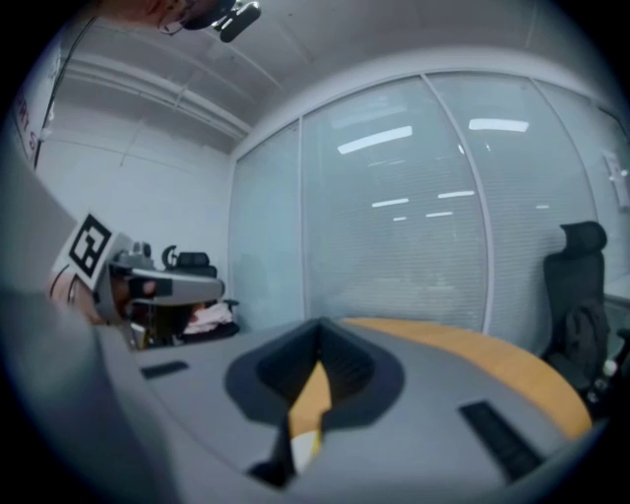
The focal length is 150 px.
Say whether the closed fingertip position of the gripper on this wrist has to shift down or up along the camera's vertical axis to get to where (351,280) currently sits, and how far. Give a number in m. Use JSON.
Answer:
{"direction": "down", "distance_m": 0.132}

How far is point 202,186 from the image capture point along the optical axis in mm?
1521

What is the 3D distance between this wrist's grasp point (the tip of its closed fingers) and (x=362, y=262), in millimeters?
761

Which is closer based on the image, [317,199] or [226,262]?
[317,199]

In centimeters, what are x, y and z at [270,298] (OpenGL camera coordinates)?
(-40.8, -43.7, -122.0)

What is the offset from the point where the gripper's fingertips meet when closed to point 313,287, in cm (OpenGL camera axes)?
(-1.8, -21.3, -87.4)

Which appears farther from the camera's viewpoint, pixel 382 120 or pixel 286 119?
pixel 286 119

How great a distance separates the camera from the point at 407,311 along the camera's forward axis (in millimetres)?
676

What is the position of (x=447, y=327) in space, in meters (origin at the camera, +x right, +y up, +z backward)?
(0.592, -0.359, -0.498)

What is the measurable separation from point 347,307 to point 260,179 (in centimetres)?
140.6

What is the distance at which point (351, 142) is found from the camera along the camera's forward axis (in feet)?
2.87

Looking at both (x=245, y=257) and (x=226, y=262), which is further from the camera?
(x=226, y=262)

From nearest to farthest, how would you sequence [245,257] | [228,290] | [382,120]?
[382,120], [245,257], [228,290]

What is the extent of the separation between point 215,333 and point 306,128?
6.445ft

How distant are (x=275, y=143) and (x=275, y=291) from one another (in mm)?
1447

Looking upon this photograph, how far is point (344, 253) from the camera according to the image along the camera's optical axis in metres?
0.88

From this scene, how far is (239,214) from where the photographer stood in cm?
154.9

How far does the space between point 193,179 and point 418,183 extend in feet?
7.42

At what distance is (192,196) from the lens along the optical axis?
142.4 centimetres

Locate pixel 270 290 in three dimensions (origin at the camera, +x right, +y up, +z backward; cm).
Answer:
(-40.6, -36.6, -122.3)

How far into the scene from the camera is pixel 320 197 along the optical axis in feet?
3.23

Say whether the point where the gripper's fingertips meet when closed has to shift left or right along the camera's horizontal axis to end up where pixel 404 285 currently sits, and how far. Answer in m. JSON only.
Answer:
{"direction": "right", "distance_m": 0.458}

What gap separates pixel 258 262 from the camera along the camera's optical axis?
1.32 metres

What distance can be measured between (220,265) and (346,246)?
164.3cm

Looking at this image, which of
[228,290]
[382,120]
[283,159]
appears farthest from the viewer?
[228,290]

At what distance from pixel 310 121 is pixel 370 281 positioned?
1383mm

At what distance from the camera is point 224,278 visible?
164.1 cm
